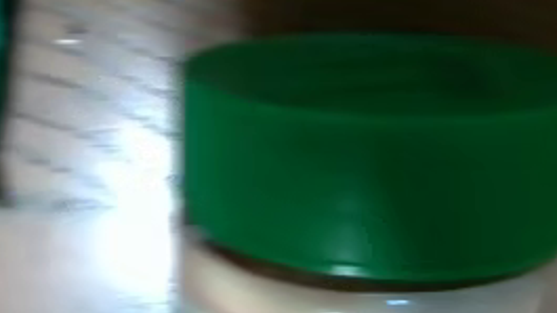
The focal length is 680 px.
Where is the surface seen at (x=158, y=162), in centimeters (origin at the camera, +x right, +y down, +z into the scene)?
(-2.9, 0.2, 16.3)

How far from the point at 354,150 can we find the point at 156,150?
3.01 inches

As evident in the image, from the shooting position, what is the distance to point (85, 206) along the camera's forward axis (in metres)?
0.169

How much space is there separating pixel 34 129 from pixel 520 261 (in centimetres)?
11.4

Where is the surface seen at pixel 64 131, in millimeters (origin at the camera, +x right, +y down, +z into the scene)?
(-53, -6, 163)

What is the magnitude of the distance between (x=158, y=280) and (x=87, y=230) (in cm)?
2.3

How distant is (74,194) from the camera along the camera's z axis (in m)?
0.168

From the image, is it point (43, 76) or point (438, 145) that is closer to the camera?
point (438, 145)

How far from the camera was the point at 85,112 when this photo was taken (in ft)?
0.526

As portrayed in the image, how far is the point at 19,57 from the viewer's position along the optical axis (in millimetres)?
158

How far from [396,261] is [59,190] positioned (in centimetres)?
10.1

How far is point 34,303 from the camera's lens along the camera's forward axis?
0.180m

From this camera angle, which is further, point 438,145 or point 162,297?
point 162,297

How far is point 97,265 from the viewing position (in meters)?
0.174

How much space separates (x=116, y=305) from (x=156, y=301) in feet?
0.038

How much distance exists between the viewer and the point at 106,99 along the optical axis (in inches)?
6.25

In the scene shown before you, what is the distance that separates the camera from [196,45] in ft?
0.500

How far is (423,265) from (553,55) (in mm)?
65

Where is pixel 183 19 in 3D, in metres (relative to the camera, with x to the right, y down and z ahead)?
(-0.021, -0.030, 0.151)

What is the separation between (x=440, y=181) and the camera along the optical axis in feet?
0.320
